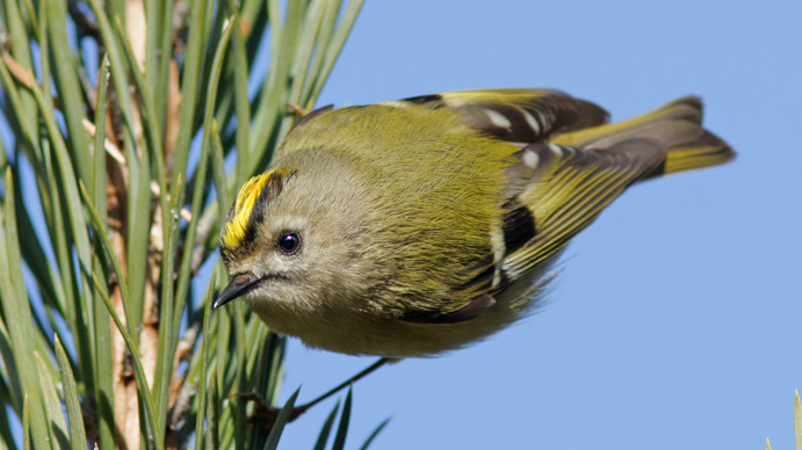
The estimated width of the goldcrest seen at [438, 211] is 3.9cm.
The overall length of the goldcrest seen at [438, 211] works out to 8.3cm.
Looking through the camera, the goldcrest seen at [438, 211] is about 22.6cm away.
